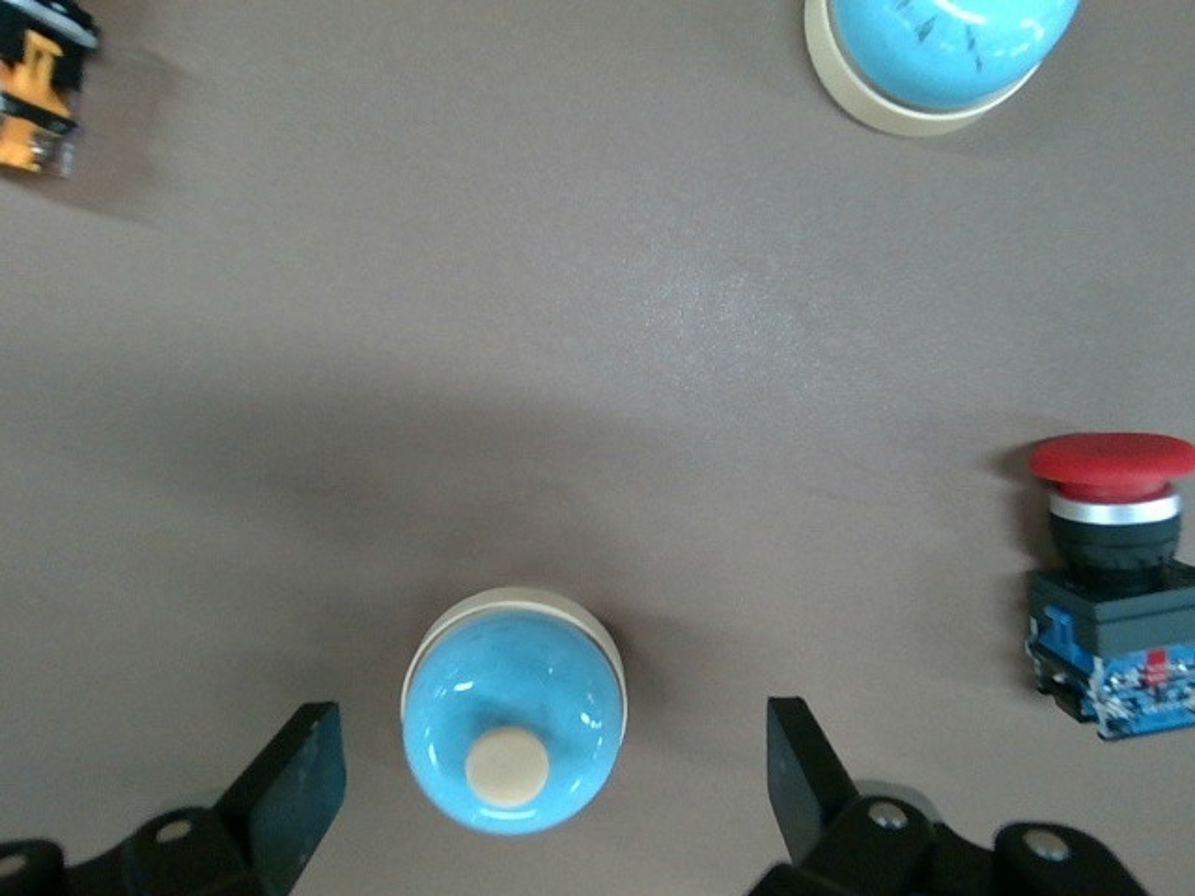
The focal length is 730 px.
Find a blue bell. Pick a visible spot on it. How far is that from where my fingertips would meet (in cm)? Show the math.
Where the fingertips would meet: at (554, 713), depth ≈ 16.4 cm
Blue bell: at (514, 736), depth ≈ 17.6 cm
Ahead = object depth - fingertip depth = 17.6 - 16.4 = 1.2 cm
Right of the fingertips ≈ -1.0 cm
Down from the fingertips ≈ 1.0 cm
Straight-line distance = √(ahead² + right² + down²) = √(1.2² + (-1.0)² + 1.0²) = 1.9 cm
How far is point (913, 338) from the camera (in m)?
0.20
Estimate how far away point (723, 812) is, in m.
0.22
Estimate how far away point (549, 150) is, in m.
0.20
